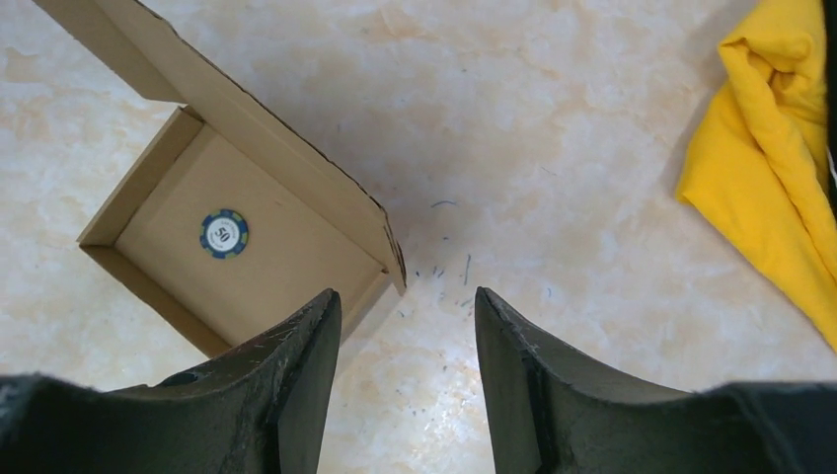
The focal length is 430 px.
Question: Pick the nearer of the yellow cloth at pixel (754, 180) and the plain brown corrugated-cardboard box at pixel (225, 160).
Answer: yellow cloth

Question: How broad is the poker chip at pixel (225, 234), in millimetres? Roughly is fine. Number only.
Answer: 39

Question: depth from camera for the poker chip at pixel (225, 234)
(Unit: millimetres) Roughly is fine. Number only.
Answer: 345

